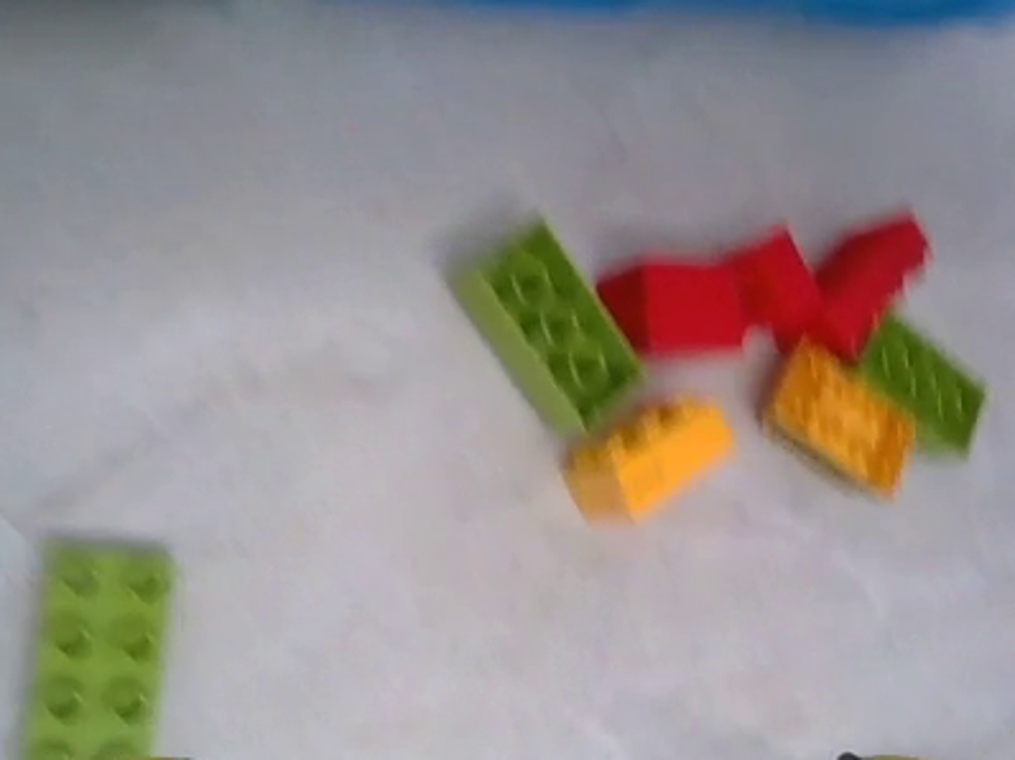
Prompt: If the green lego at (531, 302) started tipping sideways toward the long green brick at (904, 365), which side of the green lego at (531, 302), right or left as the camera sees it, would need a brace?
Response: Right

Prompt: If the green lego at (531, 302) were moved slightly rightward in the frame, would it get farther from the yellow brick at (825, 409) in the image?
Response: No

